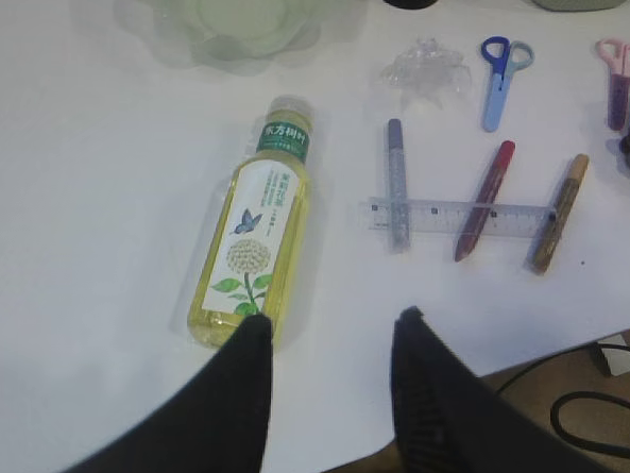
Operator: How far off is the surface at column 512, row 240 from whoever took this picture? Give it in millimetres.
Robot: 440 millimeters from the camera.
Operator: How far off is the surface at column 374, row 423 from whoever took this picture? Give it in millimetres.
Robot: 371 millimeters from the camera.
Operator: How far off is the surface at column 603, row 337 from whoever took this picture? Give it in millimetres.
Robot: 412 millimeters from the camera.
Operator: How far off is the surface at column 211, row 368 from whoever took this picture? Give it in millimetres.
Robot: 94 millimeters from the camera.
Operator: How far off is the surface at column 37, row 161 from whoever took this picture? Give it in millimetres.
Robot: 439 millimeters from the camera.
